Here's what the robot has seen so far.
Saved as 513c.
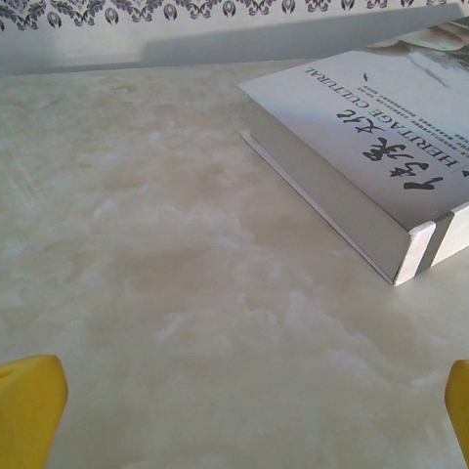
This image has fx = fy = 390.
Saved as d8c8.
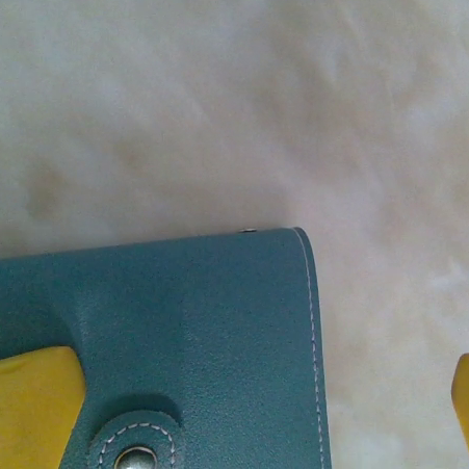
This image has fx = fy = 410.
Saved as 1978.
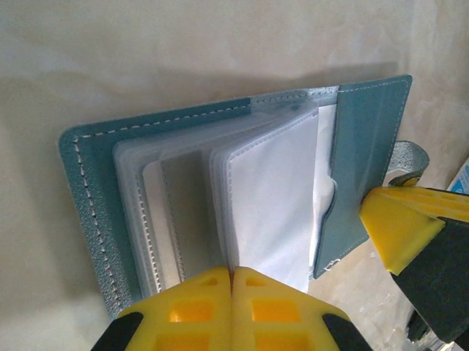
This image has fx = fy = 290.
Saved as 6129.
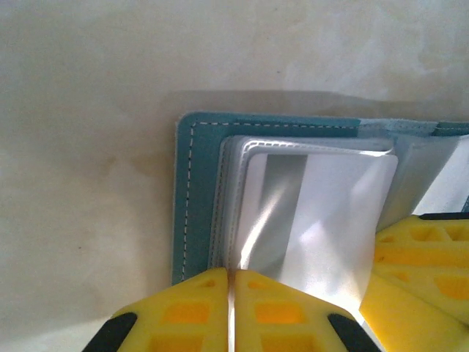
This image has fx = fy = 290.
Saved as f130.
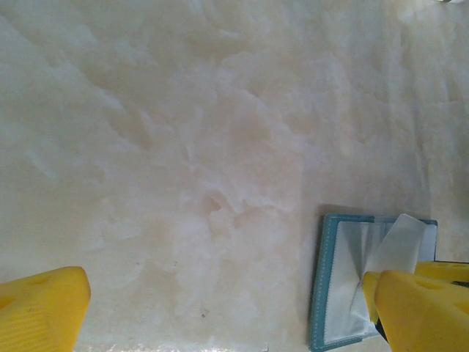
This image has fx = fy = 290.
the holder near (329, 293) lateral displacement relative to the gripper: right 7.3 cm
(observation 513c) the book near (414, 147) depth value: 21.1 cm
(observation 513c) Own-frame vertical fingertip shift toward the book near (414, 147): up
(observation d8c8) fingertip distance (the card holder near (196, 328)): 2.1 cm
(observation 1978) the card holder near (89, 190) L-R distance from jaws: left 3.8 cm
